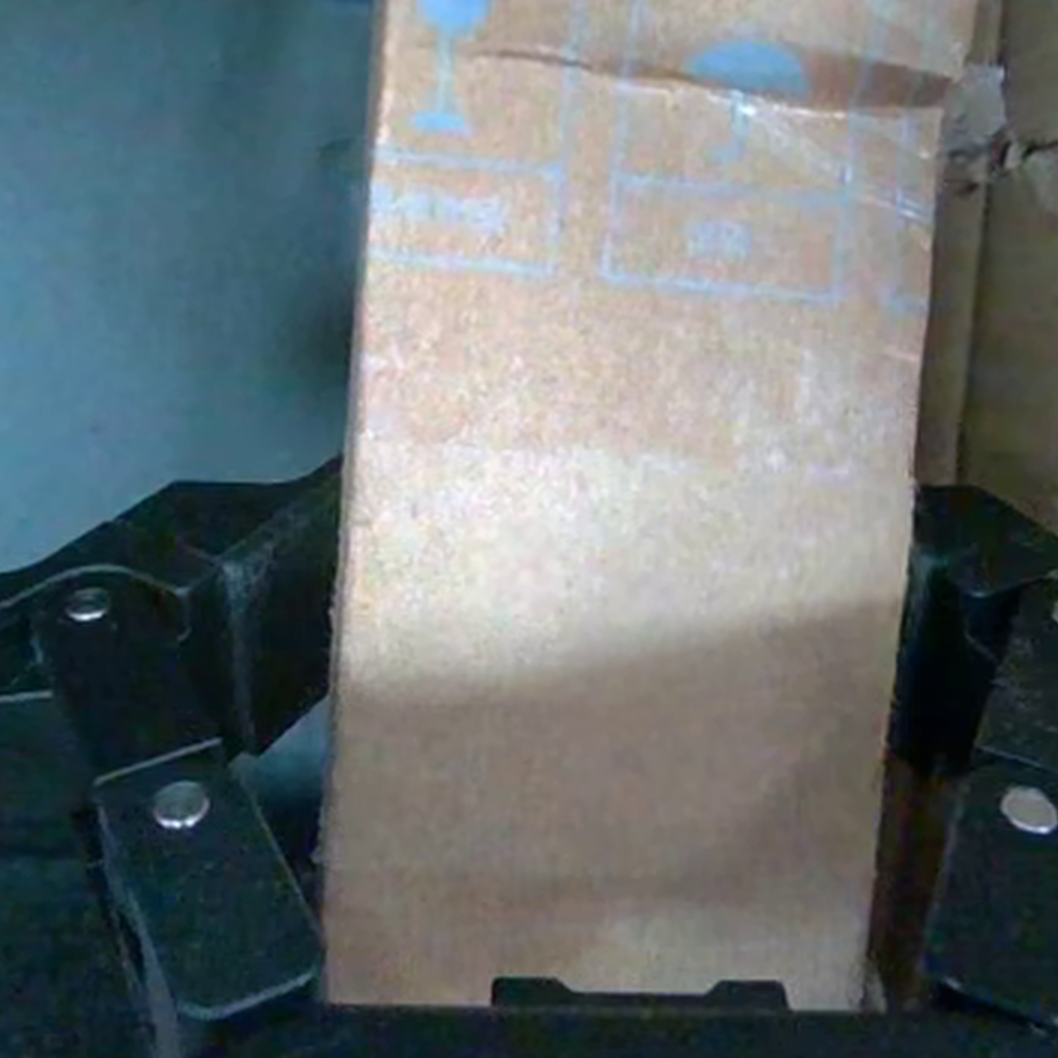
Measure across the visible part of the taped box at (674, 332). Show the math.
Actual span ≈ 5.1 cm
Edges: (361, 310), (917, 350)
Span in the image = sqrt((917 - 361)^2 + (350 - 310)^2) = 557 px
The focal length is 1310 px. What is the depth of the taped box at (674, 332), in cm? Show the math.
Depth = focal length * actual span / span in the image = 1310 * 5.1 / 557 = 12.0 cm
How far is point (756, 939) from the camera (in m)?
0.119
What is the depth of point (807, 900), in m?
0.120
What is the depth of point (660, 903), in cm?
11.8
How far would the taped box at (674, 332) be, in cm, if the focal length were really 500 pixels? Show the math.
Depth = focal length * actual span / span in the image = 500 * 5.1 / 557 = 4.6 cm
